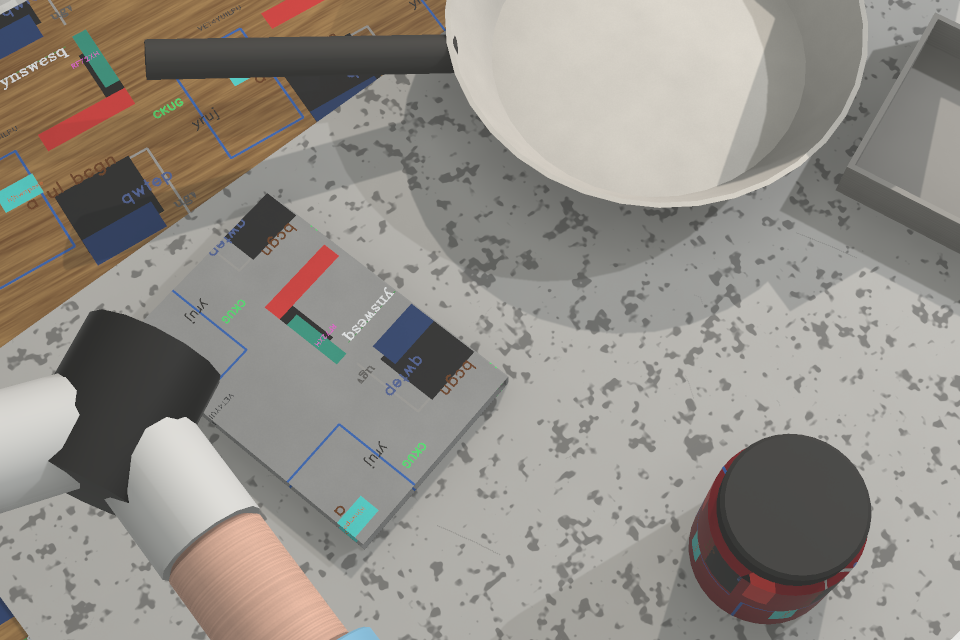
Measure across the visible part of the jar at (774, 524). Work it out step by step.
Real span ~ 7.5 cm
Opposite edges: (721, 471), (835, 585)
Span in pixels = sqrt((835 - 721)**2 + (585 - 471)**2) = 161 px
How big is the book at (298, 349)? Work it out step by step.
Real span ~ 17.5 cm
Opposite edges: (197, 266), (437, 463)
Span in pixels = sqrt((437 - 197)**2 + (463 - 266)**2) = 310 px
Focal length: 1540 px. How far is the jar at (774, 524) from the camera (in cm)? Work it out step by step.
Depth = focal length * real span / span in pixels = 1540 * 7.5 / 161 = 71.7 cm
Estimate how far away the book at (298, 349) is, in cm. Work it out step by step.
Depth = focal length * real span / span in pixels = 1540 * 17.5 / 310 = 86.9 cm
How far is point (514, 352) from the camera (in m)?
0.84
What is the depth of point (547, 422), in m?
0.83
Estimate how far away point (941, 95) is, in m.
0.90
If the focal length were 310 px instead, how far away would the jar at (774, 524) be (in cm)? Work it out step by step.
Depth = focal length * real span / span in pixels = 310 * 7.5 / 161 = 14.4 cm
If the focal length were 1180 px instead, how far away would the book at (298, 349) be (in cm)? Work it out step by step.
Depth = focal length * real span / span in pixels = 1180 * 17.5 / 310 = 66.6 cm
